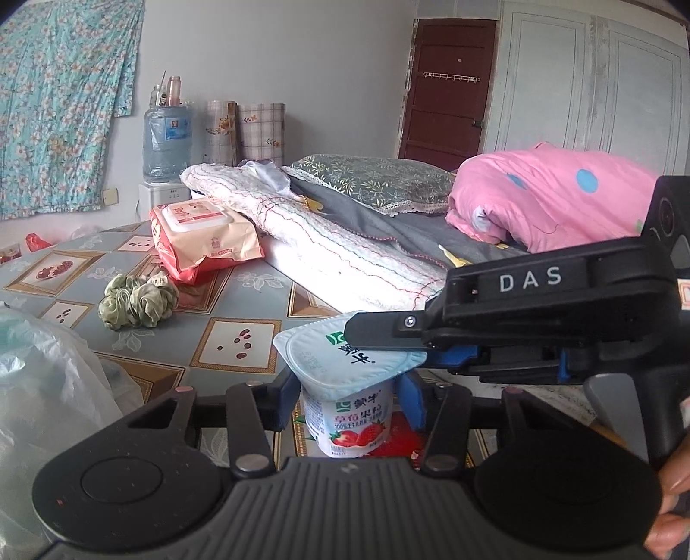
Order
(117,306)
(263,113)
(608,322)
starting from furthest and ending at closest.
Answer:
1. (263,113)
2. (117,306)
3. (608,322)

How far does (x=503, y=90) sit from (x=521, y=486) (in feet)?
8.772

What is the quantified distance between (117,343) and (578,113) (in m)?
2.531

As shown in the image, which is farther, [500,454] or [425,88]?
[425,88]

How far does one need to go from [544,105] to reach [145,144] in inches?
98.42

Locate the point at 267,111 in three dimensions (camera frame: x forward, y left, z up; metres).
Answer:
(1.522, 0.441, 0.994)

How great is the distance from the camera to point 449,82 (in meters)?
2.156

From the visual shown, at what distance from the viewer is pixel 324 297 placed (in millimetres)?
318

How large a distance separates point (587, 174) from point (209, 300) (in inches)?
27.83

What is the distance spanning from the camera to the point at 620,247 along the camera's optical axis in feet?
0.247

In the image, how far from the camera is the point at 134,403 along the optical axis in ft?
0.557

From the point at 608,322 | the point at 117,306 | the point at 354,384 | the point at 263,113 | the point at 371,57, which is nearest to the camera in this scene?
the point at 608,322

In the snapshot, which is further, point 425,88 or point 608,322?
point 425,88

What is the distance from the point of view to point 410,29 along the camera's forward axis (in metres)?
2.131

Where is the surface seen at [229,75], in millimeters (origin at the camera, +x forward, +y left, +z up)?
(1403, 664, 1218)

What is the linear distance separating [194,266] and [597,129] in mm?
2412

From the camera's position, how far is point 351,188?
558 mm

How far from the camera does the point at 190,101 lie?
4.373 feet

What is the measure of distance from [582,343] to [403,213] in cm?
50.2

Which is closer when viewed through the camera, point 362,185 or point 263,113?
point 362,185

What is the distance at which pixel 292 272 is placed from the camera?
0.349 meters

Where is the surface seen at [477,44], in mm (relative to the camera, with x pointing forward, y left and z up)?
(1862, -1035, 2014)

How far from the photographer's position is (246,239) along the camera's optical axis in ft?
1.176
